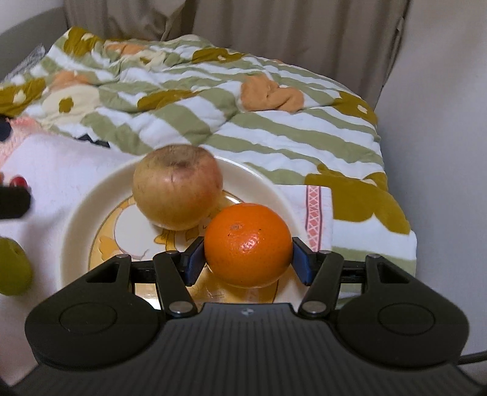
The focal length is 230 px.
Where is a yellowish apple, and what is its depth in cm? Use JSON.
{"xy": [178, 187], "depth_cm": 15.2}
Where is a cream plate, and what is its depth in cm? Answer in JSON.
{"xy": [76, 231], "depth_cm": 14.9}
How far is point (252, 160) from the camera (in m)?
0.476
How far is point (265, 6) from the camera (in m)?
0.896
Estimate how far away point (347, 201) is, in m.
0.367
